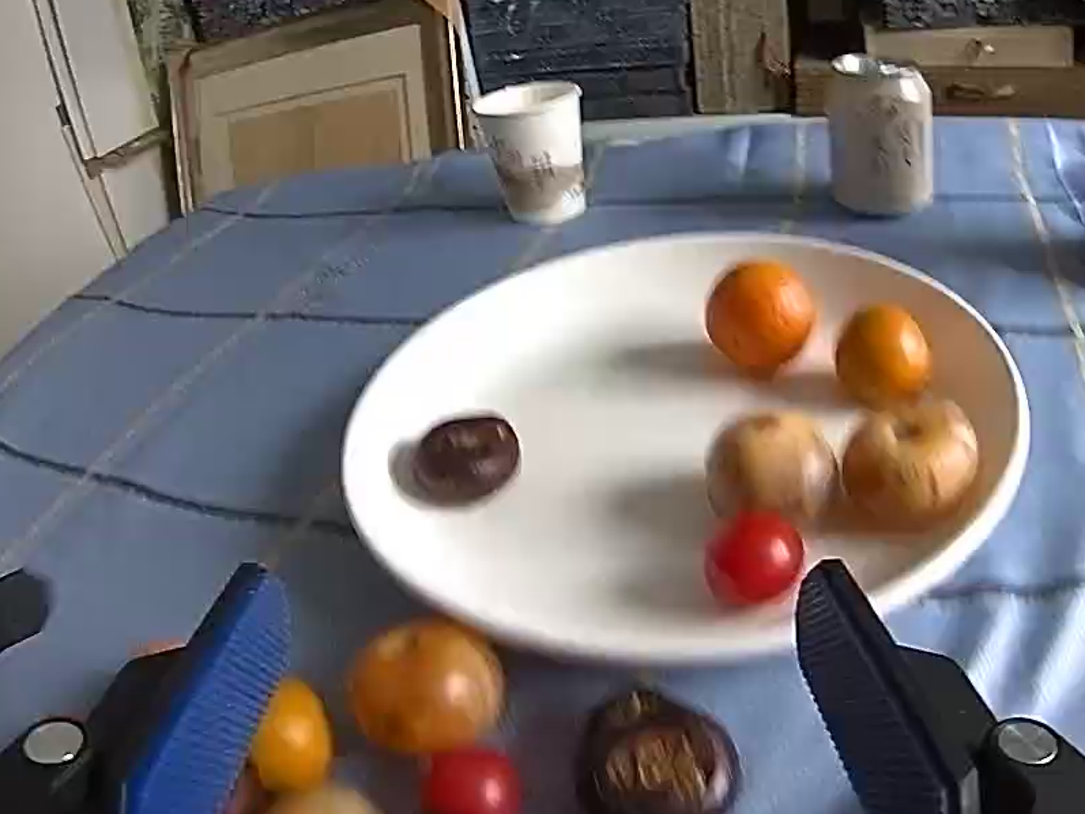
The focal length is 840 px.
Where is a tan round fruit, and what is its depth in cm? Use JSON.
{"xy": [907, 463], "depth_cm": 24.7}
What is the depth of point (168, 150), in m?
1.64
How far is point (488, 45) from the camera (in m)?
1.43
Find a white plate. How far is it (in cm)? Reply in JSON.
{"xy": [596, 358], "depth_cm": 39.0}
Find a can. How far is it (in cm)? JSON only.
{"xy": [877, 101], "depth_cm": 44.2}
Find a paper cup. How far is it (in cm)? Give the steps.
Position in the image: (528, 125)
Edge pixels: (490, 156), (581, 151)
Size in the image = sqrt((581 - 490)^2 + (156 - 151)^2) = 91 px
Actual size ≈ 6.1 cm
Distance from the camera = focal length * actual size / size in the image = 840 * 6.1 / 91 = 56.3 cm
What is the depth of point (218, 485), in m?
0.37
